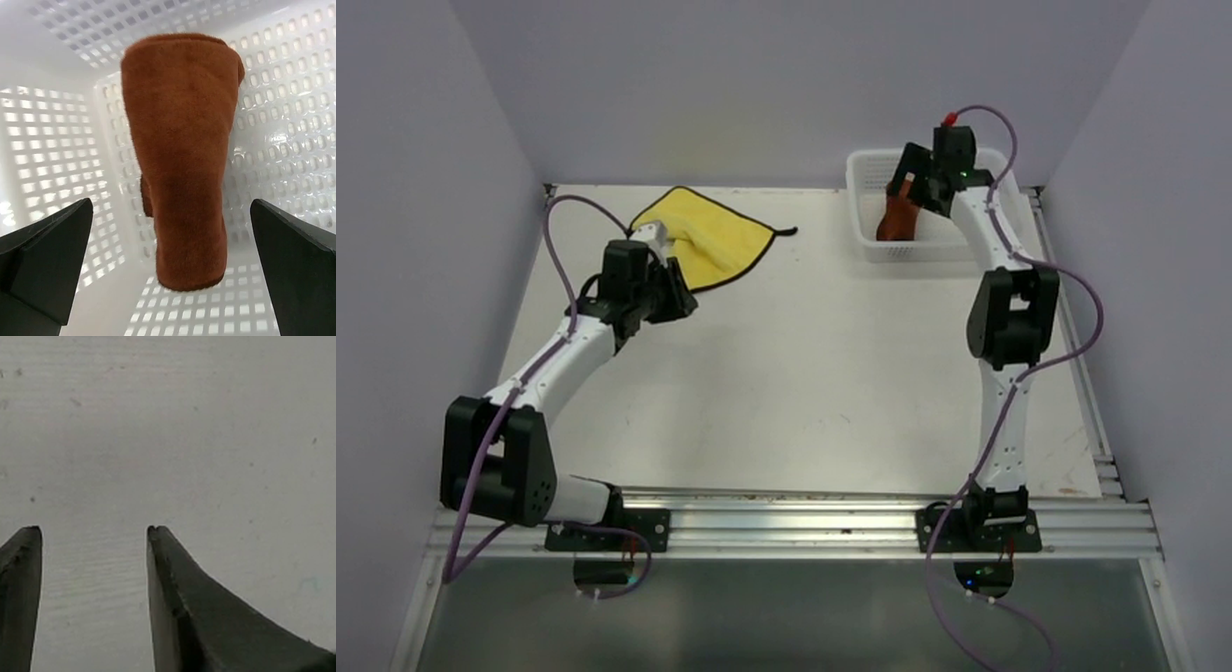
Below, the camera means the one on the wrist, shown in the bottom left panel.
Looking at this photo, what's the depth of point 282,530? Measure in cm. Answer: The distance from the camera to point 282,530 is 32.1 cm.
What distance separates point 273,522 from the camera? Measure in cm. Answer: Judging by eye, point 273,522 is 31.8 cm from the camera.
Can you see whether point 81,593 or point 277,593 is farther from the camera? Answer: Comparing point 81,593 with point 277,593, the object at greater depth is point 277,593.
